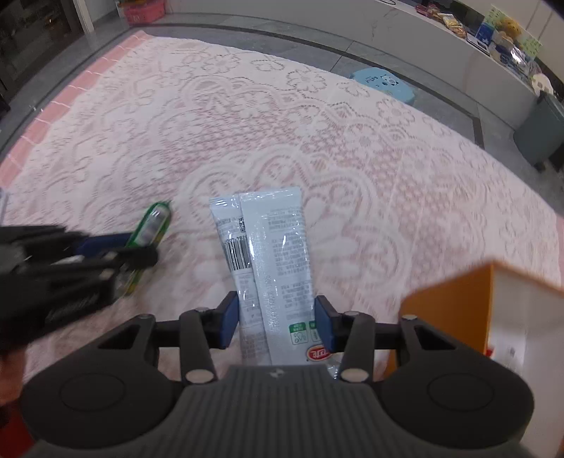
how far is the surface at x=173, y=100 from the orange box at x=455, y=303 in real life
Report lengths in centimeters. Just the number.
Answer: 36.2
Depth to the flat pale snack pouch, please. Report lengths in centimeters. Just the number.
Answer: 14.1
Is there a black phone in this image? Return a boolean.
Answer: False
